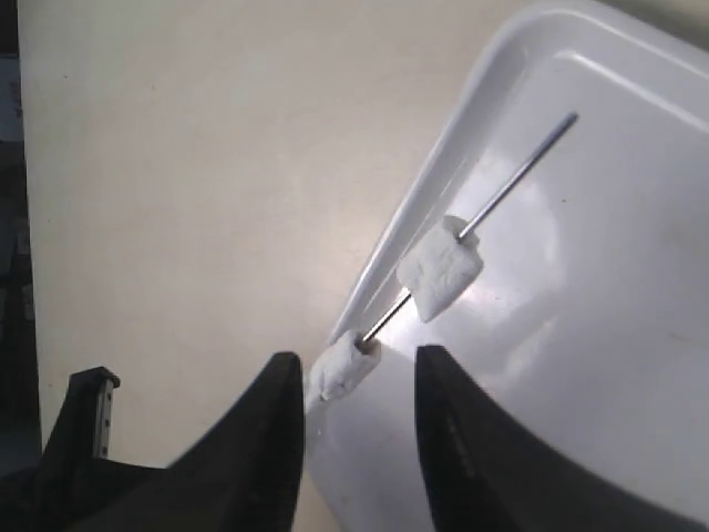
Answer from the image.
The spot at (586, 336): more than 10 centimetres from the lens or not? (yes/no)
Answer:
Yes.
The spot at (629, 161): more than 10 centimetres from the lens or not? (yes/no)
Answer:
Yes.
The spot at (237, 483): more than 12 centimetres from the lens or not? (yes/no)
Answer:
No.
